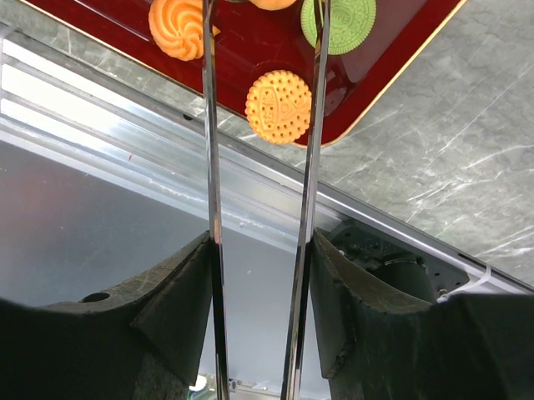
How far should I advance the hand so its fingertips are level with the red tray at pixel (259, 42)? A rough figure will do.
0.13 m.
hand lined up w/ the orange swirl to within 0.04 m? True or false?
False.
Would the orange swirl remain out ahead of the end effector after it moves 0.06 m forward? True or false?
True.
